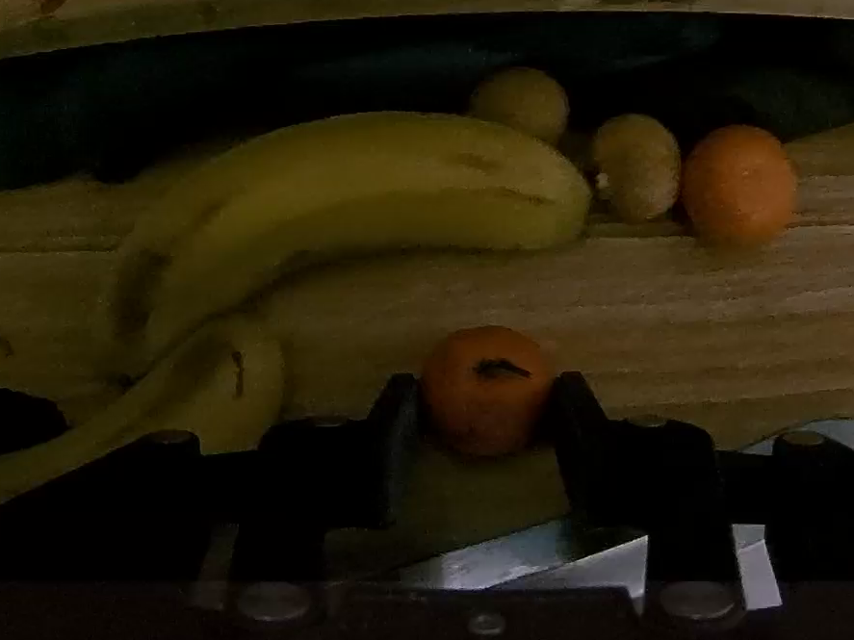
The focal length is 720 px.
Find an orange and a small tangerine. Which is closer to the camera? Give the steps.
Orange: at (739, 184), depth ≈ 17.6 cm
Small tangerine: at (489, 391), depth ≈ 13.6 cm
Depths: 13.6 < 17.6
Closer: small tangerine
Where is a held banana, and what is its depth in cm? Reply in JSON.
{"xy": [210, 396], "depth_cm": 14.8}
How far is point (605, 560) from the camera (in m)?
0.137
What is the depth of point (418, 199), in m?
0.177
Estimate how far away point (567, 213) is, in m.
0.183
